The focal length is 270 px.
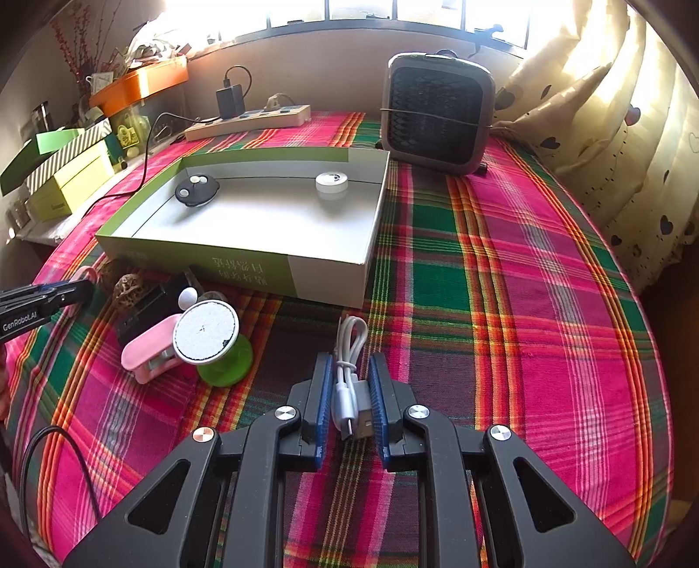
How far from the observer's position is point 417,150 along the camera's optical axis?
0.251 meters

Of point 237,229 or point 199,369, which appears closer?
point 199,369

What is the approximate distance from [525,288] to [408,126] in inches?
7.71

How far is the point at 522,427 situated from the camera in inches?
4.08

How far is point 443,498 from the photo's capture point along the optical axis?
0.146 feet

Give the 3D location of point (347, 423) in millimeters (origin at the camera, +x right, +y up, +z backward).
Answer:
(0, -51, -97)

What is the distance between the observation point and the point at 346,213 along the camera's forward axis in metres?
0.208

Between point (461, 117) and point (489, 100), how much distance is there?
0.038 metres

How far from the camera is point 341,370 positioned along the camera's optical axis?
0.384 feet

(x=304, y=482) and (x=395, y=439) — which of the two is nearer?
(x=395, y=439)

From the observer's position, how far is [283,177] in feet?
0.818

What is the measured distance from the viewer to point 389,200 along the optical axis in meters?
0.224

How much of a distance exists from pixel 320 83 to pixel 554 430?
653mm

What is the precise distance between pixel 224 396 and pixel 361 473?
0.249 ft

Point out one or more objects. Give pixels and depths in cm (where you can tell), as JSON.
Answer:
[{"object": "black round remote", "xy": [196, 190], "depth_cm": 21.9}, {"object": "small white disc", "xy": [332, 181], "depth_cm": 20.5}, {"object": "coiled white USB cable", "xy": [347, 371]}, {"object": "pink clip", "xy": [148, 350], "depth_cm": 10.9}, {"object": "green-sided box", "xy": [244, 262], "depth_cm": 13.7}]

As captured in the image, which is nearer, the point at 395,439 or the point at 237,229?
the point at 395,439

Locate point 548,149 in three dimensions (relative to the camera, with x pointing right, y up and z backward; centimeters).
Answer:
(40.1, 28.7, -36.7)

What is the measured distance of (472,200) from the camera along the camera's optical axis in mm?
230
